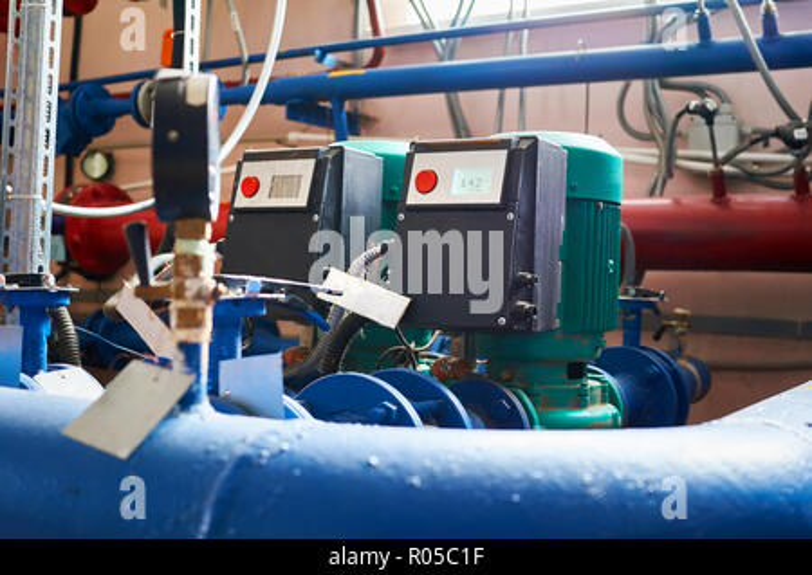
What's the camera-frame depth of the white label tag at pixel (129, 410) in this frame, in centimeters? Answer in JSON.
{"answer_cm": 137.4}
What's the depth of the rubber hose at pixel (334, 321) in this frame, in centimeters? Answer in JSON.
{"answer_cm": 212.9}
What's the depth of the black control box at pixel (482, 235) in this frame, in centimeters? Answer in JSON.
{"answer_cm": 205.6}
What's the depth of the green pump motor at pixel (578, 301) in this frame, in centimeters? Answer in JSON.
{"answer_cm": 226.6}
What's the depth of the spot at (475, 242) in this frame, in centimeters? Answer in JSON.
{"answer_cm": 206.1}
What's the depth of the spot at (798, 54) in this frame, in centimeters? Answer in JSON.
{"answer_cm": 290.4}
